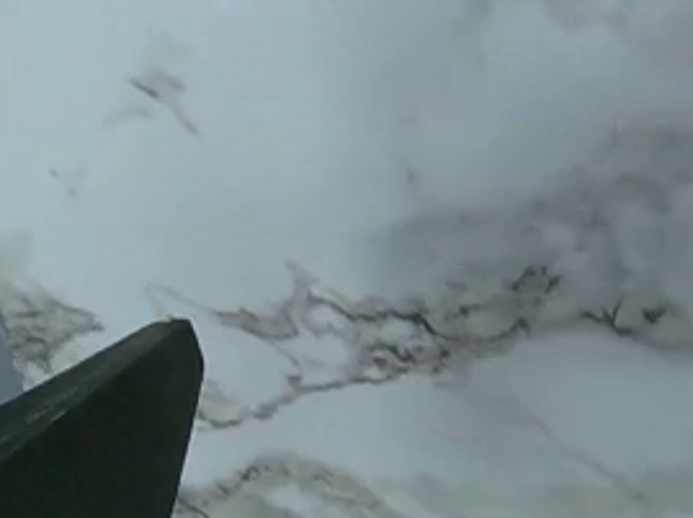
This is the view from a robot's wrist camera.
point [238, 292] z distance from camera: 0.217 meters
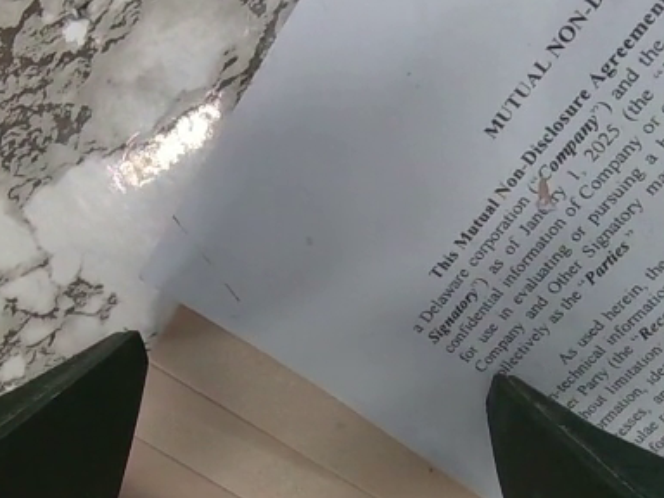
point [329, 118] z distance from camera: 0.135 meters
